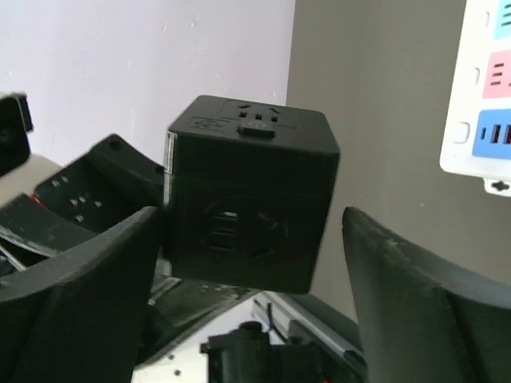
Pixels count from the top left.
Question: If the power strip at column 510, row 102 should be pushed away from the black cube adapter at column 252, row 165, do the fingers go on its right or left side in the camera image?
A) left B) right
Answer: A) left

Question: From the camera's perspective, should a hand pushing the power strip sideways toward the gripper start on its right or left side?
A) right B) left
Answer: A) right

